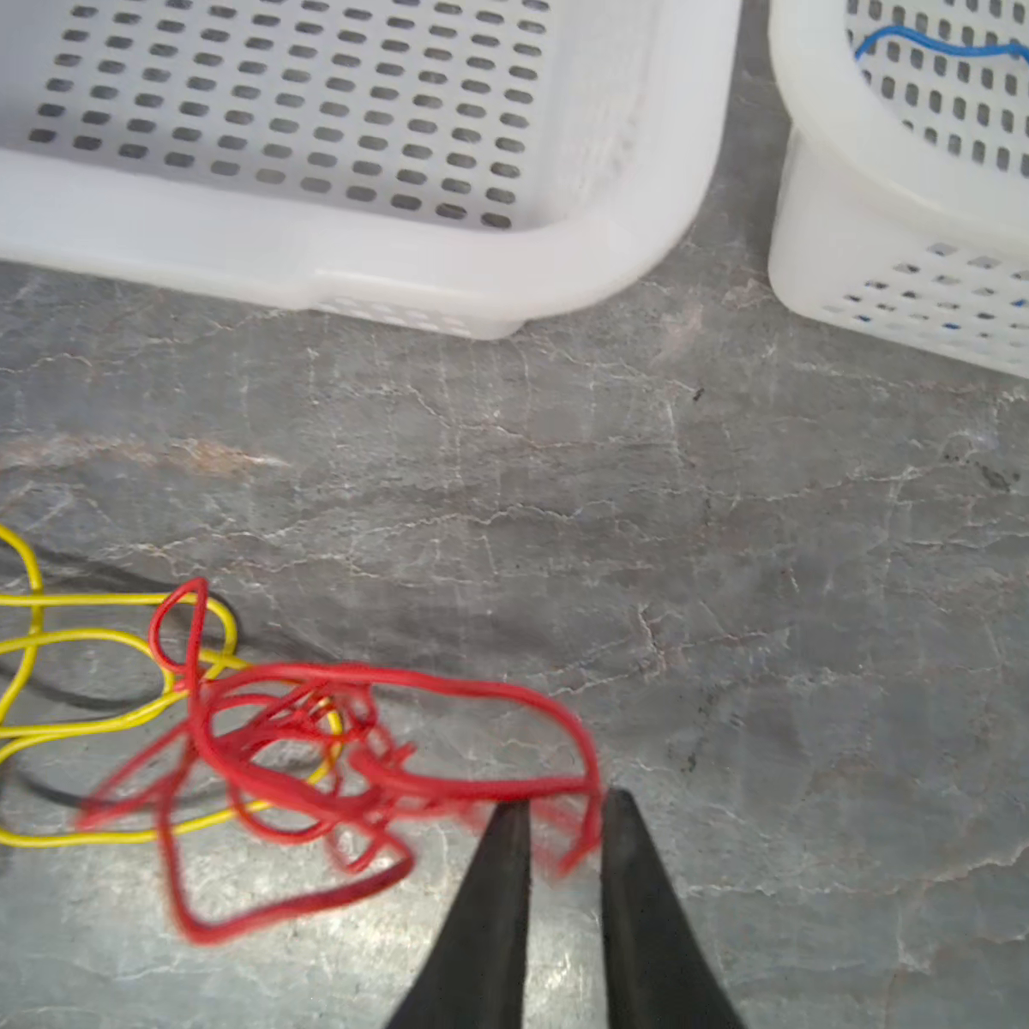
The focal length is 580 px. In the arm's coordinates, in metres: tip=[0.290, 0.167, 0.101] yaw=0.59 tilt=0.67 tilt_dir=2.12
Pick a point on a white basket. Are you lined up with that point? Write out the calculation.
White basket: pixel (448, 165)
Going straight down, the gripper lands at: (548, 726)
Offset right in the image ≈ -0.035 m
Offset up in the image ≈ 0.178 m
Image right, in the arm's axes = (cos(yaw), sin(yaw)) = (cos(0.59), sin(0.59)) = (0.831, 0.556)
Image up, in the arm's axes = (-sin(yaw), cos(yaw)) = (-0.556, 0.831)
Move = offset right * image right + offset up * image up = -0.035 * (0.831, 0.556) + 0.178 * (-0.556, 0.831) = (-0.128, 0.128) m
New position = tip + move = (0.290, 0.167) + (-0.128, 0.128) = (0.162, 0.295) m
Length of the move = sqrt((-0.128)^2 + 0.128^2) = 0.181 m
Lined up (within 0.02 m)? 0.181 >= 0.02, so no
